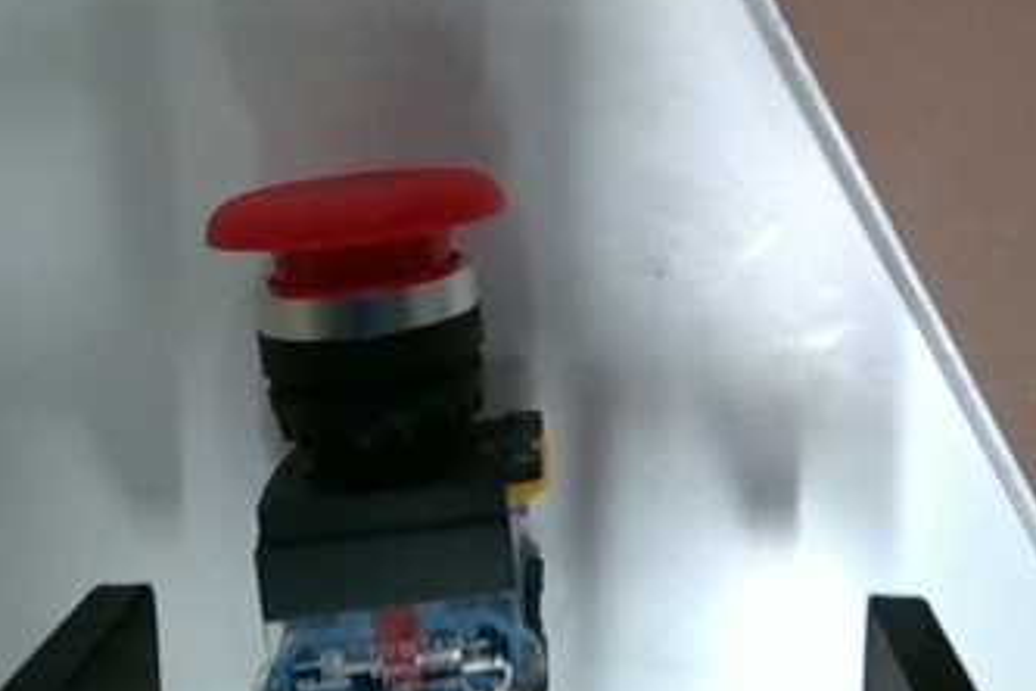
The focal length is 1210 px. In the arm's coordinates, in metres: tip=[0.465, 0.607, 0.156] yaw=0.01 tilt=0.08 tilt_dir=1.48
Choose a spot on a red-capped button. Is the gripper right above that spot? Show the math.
Red-capped button: at (350, 235)
Spot straight below the gripper: (522, 623)
Error right in the picture ≈ -0.021 m
Error up in the picture ≈ 0.054 m
Picture right, in the arm's axes = (cos(yaw), sin(yaw)) = (cos(0.01), sin(0.01)) = (1.000, 0.010)
Picture up, in the arm's axes = (-sin(yaw), cos(yaw)) = (-0.010, 1.000)
Move = error right × picture right + error up × picture up = -0.021 × (1.000, 0.010) + 0.054 × (-0.010, 1.000) = (-0.022, 0.054) m
Target = tip + move = (0.465, 0.607) + (-0.022, 0.054) = (0.443, 0.661) m
Length of the move = √((-0.022)² + 0.054²) = 0.058 m
Lined up (within 0.02 m)? 0.058 ≥ 0.02, so no
